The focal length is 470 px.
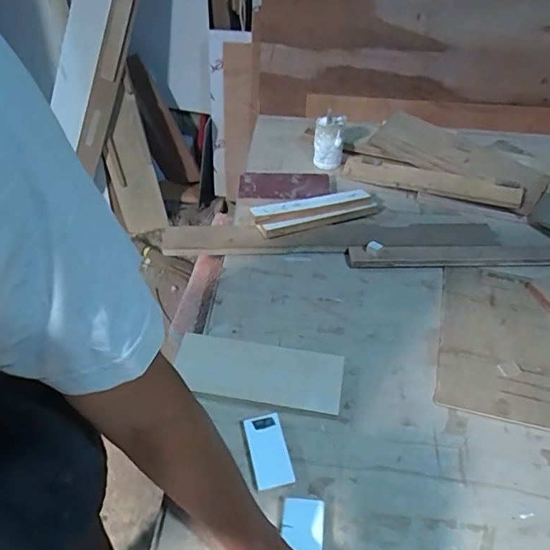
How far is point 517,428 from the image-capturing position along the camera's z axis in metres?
0.652

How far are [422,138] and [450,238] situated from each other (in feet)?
0.824

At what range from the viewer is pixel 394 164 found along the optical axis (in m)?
0.984

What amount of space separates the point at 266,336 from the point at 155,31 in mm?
1310

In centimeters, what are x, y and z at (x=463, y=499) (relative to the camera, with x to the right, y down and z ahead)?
(23.7, 28.2, 59.1)

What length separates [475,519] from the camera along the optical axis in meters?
0.575

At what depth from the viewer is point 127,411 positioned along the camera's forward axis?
349mm

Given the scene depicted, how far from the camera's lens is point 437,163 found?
0.998 meters

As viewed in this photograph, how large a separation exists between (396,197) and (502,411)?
0.469 metres

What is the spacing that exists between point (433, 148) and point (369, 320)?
454mm

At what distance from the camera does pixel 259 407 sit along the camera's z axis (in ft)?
2.172

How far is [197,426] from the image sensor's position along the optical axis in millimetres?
378

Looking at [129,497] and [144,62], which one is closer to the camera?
[129,497]

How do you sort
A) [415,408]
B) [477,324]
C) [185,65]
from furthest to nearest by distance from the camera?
1. [185,65]
2. [477,324]
3. [415,408]

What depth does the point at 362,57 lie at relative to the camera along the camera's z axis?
1419 millimetres

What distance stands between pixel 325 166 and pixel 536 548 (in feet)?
2.476

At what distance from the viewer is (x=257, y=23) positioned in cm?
157.6

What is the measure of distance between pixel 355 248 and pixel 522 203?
0.354 metres

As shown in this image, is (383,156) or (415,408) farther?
(383,156)

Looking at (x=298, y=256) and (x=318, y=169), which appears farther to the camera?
(x=318, y=169)

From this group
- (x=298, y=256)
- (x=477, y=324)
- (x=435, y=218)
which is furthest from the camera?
(x=435, y=218)

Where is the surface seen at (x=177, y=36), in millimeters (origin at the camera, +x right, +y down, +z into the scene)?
(-326, -796, 1581)

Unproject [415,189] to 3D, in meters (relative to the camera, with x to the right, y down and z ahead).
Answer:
(0.285, -0.174, 0.957)
